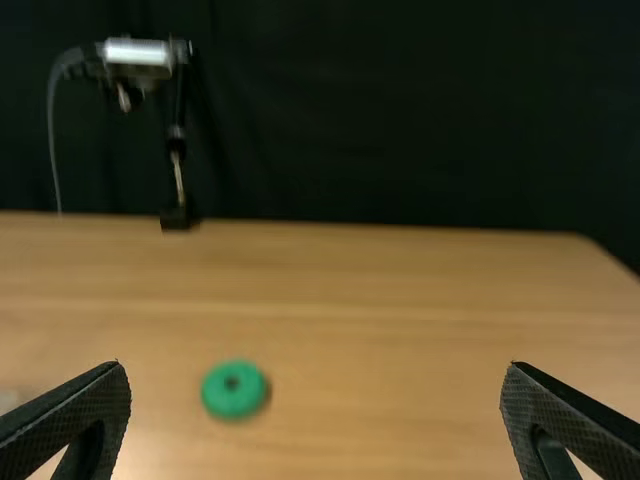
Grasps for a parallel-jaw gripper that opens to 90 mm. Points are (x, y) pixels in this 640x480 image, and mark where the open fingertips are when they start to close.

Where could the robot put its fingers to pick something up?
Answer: [[190, 402], [276, 386]]

